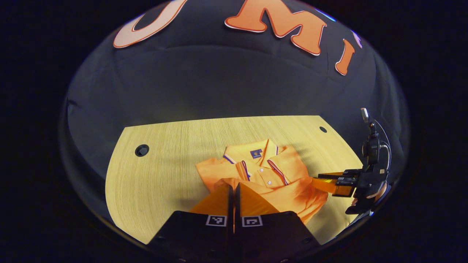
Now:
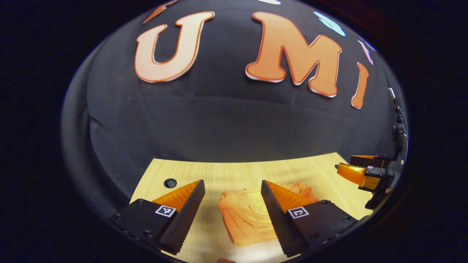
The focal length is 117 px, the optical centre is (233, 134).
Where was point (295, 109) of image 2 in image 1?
[276, 60]
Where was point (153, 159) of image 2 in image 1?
[124, 128]
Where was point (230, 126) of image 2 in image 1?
[206, 75]
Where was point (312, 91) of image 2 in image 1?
[295, 46]
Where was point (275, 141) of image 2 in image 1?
[255, 94]
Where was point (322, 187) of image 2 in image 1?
[309, 148]
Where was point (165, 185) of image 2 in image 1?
[137, 153]
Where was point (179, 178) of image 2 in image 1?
[152, 142]
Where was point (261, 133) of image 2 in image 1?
[240, 83]
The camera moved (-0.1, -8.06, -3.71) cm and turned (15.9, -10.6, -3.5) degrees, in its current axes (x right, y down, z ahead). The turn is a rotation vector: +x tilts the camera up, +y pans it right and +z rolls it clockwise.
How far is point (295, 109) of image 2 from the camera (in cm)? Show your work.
In image 1: (276, 60)
Lens distortion: too large to triangulate
Estimated depth ≈ 36.2 cm
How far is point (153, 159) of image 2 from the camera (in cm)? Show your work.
In image 1: (124, 128)
Lens distortion: too large to triangulate
Estimated depth ≈ 45.5 cm
